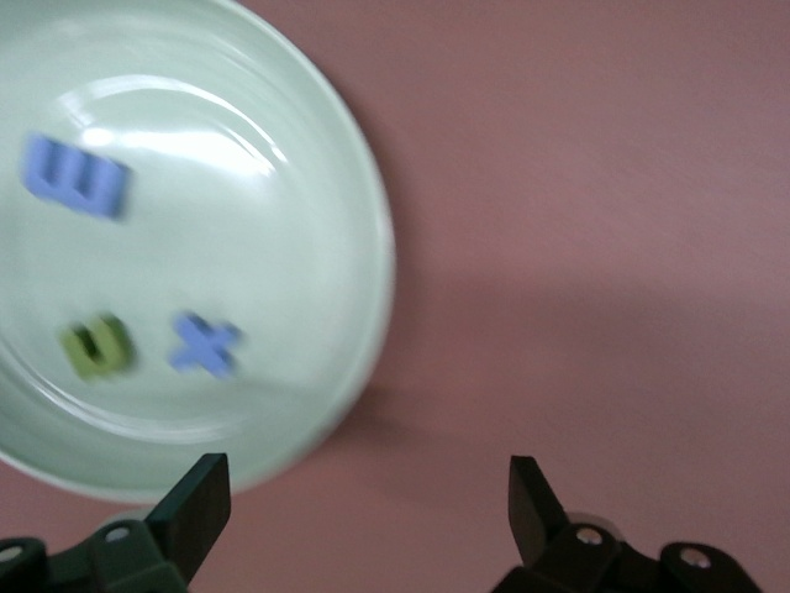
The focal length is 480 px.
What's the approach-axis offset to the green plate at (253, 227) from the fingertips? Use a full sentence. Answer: The forward offset of the green plate at (253, 227) from the gripper's fingertips along the tool axis is 1.6 inches.
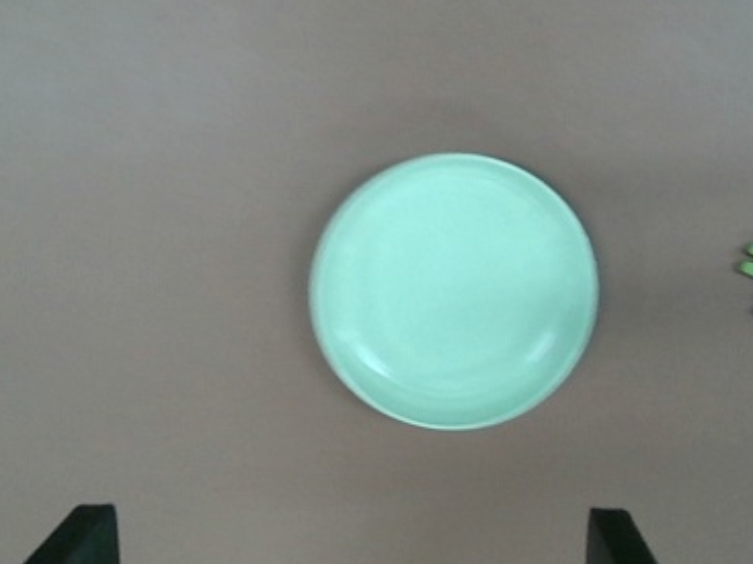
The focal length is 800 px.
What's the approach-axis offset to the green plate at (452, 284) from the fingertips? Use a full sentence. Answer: The forward offset of the green plate at (452, 284) from the gripper's fingertips along the tool axis is 16.5 inches.
